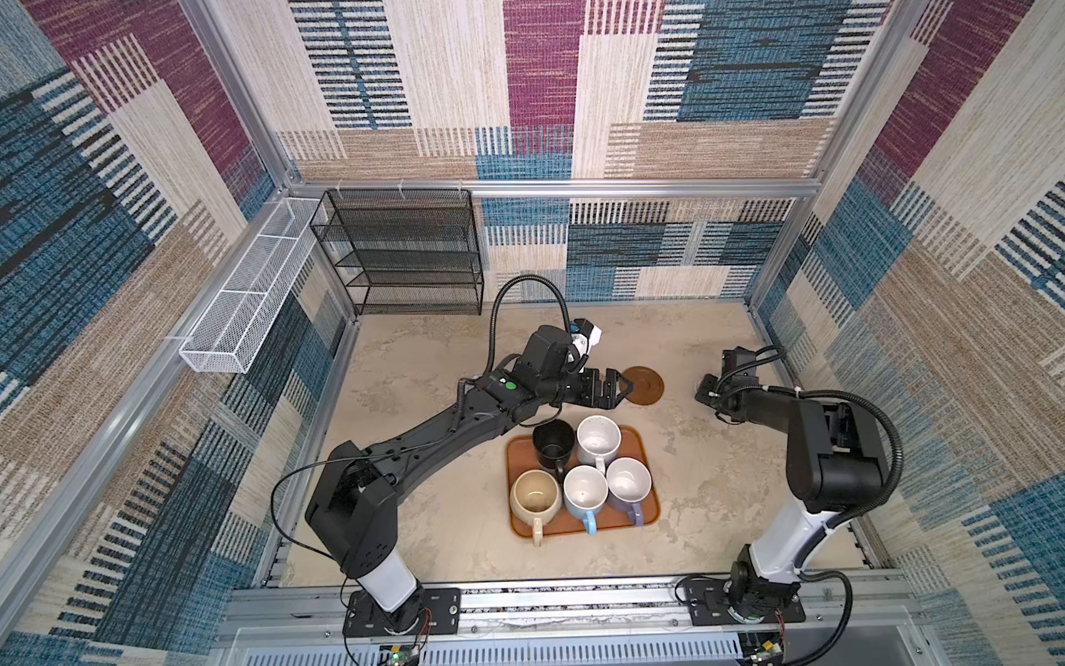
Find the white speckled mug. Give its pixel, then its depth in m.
(599, 437), 0.928 m
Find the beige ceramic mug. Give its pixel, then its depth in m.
(536, 495), 0.866 m
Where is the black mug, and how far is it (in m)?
(553, 439), 0.896 m
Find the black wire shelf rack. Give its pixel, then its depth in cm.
(395, 252), 111.5 cm
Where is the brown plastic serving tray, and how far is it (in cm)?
(562, 483), 78.9 cm
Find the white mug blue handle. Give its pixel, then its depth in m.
(586, 487), 0.833 m
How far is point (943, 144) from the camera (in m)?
0.673
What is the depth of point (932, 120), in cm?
69.3
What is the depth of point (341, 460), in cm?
45.6
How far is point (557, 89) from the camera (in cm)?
81.2
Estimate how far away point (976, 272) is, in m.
0.627
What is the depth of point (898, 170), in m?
0.760
